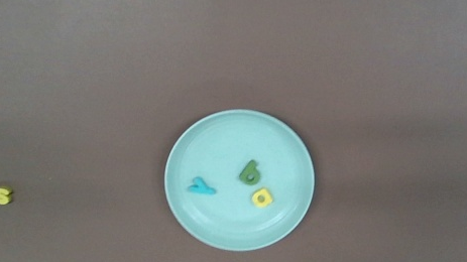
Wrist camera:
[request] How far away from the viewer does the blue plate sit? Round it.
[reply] Depth: 54 cm.
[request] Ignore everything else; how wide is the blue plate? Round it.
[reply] Close to 20 cm.
